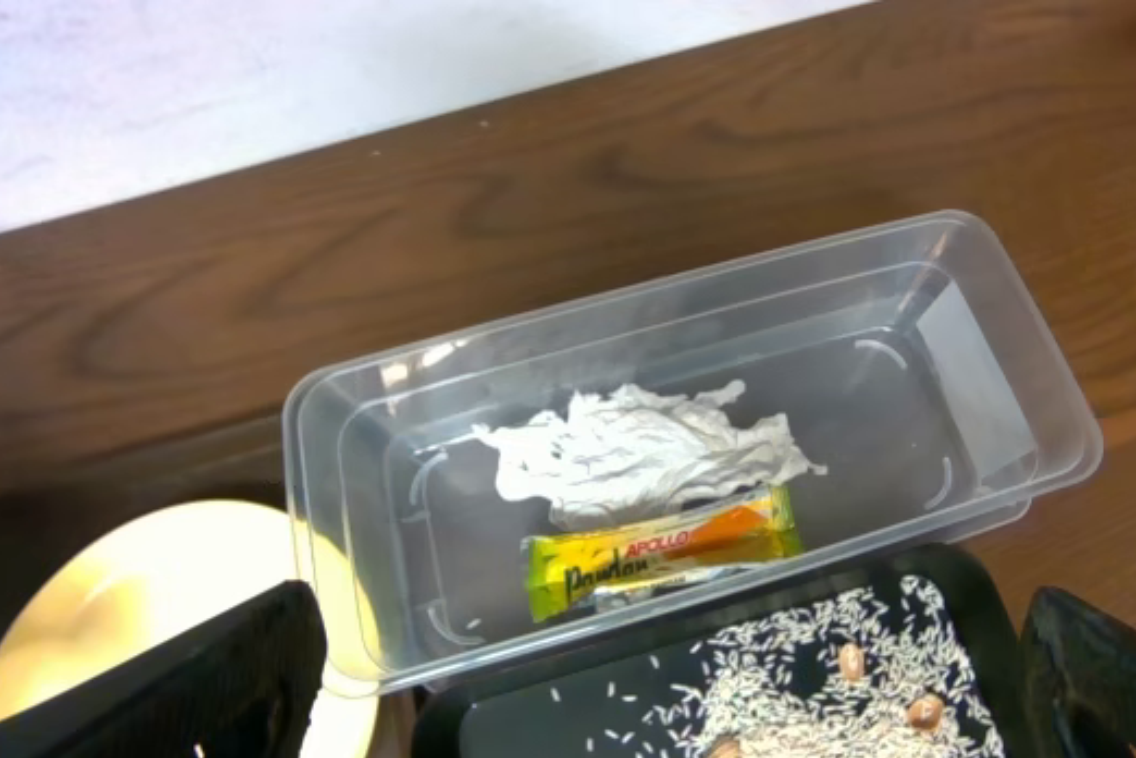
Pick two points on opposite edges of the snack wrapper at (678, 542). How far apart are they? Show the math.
True size ≈ 13.4 cm
Edges: (527, 580), (791, 514)
Apparent size = √((791 - 527)² + (580 - 514)²) = 272 px
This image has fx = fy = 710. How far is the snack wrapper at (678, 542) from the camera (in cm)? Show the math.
Distance from the camera = focal length · true size / apparent size = 710 · 13.4 / 272 = 35.0 cm
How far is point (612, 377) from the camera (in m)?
0.377
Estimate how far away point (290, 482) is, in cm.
27.4
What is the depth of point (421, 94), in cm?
46.0
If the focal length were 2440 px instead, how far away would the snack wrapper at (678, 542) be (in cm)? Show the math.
Distance from the camera = focal length · true size / apparent size = 2440 · 13.4 / 272 = 120.2 cm
